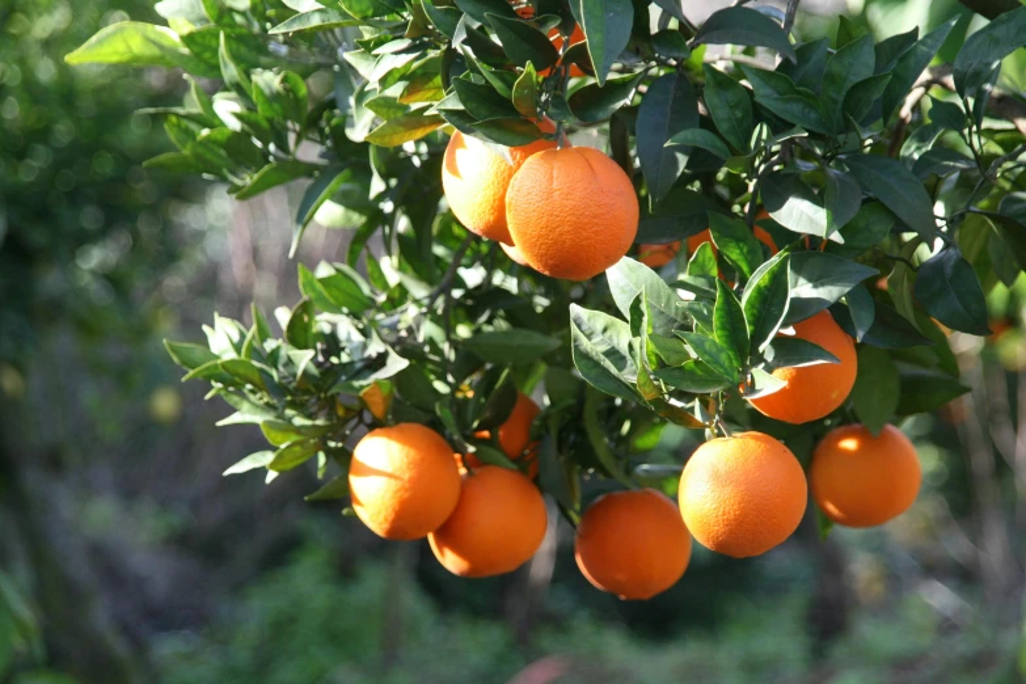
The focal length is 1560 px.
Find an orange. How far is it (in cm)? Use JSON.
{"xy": [571, 212], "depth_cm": 83.0}
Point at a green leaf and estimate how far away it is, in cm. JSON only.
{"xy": [136, 47], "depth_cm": 101.3}
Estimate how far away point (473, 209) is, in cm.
86.8
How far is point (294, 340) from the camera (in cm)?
98.5
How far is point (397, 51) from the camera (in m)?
0.881
